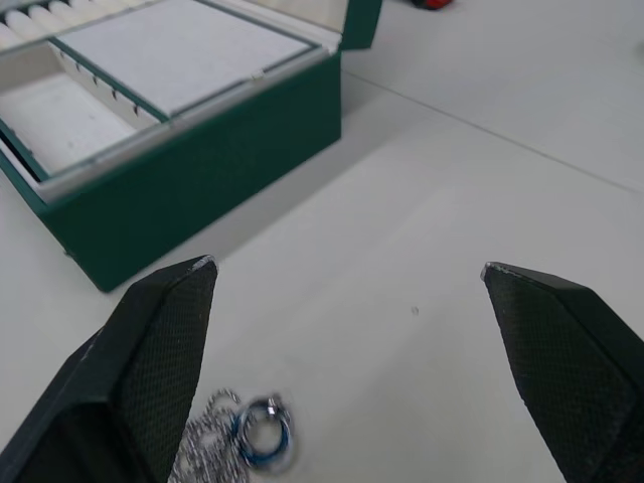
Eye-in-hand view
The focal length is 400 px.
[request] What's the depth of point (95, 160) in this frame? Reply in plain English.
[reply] The depth of point (95, 160) is 6.2 inches.
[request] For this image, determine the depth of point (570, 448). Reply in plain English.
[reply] Point (570, 448) has a depth from the camera of 2.7 inches.
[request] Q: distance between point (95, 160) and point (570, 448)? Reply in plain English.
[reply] Taking depth into account, point (95, 160) and point (570, 448) are 7.0 inches apart.
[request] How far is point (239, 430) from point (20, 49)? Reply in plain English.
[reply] In the real scene, point (239, 430) and point (20, 49) are separated by 10.1 inches, point to point.
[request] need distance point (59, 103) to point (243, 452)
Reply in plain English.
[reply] The vector from point (59, 103) to point (243, 452) has a length of 8.6 inches.
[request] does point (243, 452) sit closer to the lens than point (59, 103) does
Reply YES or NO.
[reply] YES
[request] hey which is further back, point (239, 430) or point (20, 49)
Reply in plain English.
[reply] Checking point (239, 430) against point (20, 49), the farther from the camera turns out to be point (20, 49).
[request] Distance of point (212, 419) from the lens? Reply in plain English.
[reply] From the viewpoint of this photo, point (212, 419) is 6.1 inches away.
